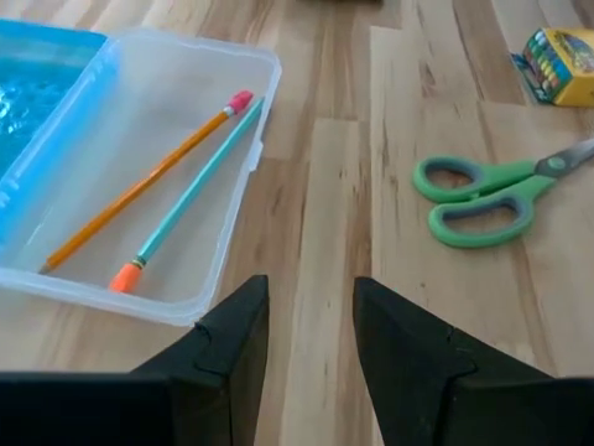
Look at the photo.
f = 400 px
The camera is separated from the spot at (x=423, y=156) by 303 mm.
Between the spot at (x=293, y=213) and the spot at (x=511, y=155), the one lying at greater depth is the spot at (x=511, y=155).
Seen from the camera, the spot at (x=160, y=187) lies at a depth of 270 mm.
Of the spot at (x=82, y=351) and the spot at (x=390, y=283), the camera is closer to the spot at (x=82, y=351).
The estimated depth of the spot at (x=323, y=262) from the camera is 248 mm.
